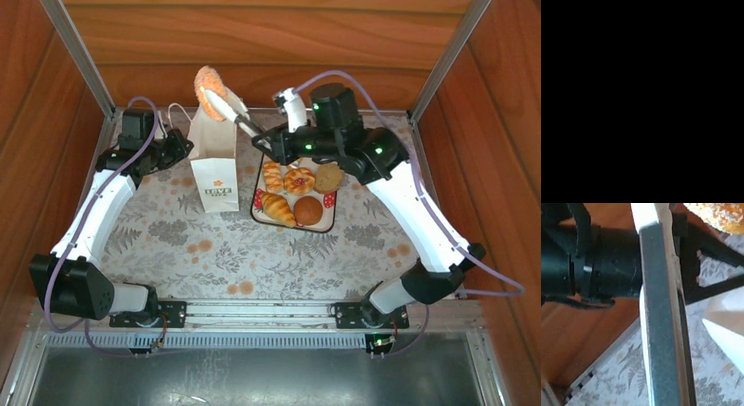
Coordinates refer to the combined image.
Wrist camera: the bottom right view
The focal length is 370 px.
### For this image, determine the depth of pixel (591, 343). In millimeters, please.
821 mm.

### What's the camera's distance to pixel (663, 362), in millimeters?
86 mm.

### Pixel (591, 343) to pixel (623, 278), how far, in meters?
0.551 m.

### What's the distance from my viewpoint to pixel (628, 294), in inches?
11.8 in.

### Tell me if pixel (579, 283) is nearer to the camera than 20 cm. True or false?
False.

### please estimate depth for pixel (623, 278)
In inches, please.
11.3 in.

